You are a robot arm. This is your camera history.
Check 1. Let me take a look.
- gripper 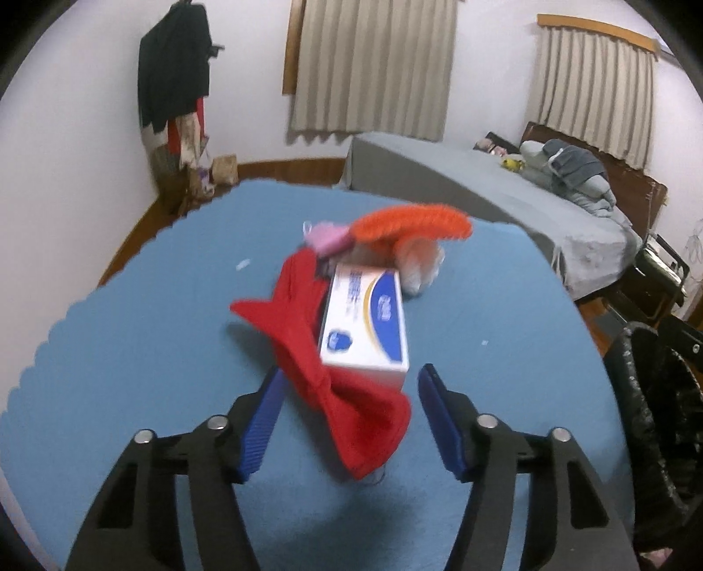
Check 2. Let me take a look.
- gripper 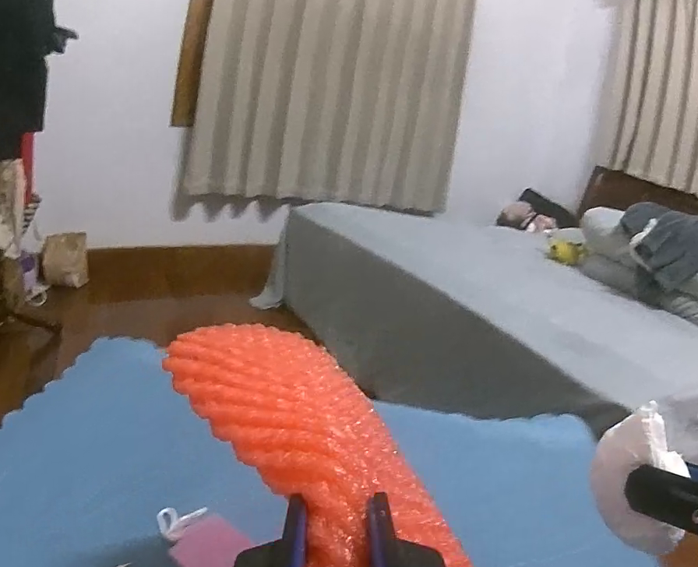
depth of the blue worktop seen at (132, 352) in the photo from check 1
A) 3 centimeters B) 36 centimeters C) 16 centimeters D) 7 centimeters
C
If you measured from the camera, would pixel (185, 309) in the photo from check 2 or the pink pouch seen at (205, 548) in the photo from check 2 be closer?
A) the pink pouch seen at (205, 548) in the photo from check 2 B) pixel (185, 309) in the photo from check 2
A
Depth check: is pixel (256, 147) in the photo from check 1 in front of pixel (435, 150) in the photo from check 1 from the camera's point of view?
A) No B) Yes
A
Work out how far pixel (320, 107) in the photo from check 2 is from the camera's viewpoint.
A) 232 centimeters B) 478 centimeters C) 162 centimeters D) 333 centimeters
A
